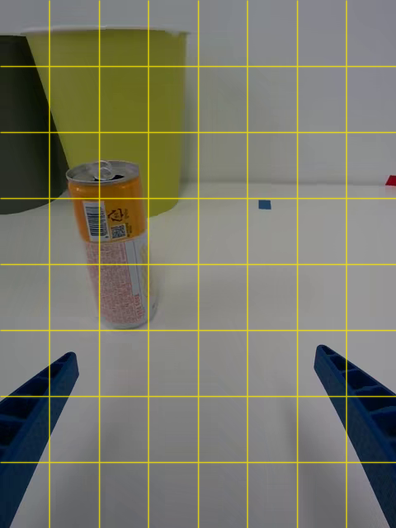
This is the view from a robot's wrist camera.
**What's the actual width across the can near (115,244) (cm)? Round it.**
5

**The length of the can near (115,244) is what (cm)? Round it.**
14

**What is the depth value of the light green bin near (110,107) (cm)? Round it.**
38

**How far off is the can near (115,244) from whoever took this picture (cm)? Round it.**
23

